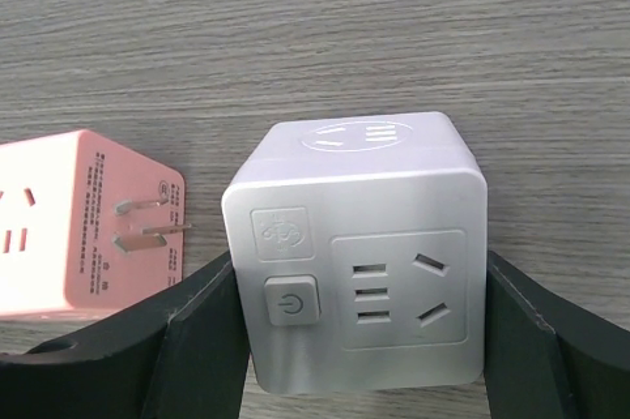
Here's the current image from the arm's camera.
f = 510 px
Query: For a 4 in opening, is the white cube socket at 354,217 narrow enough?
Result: yes
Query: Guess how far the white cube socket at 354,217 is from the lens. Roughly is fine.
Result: 4 in
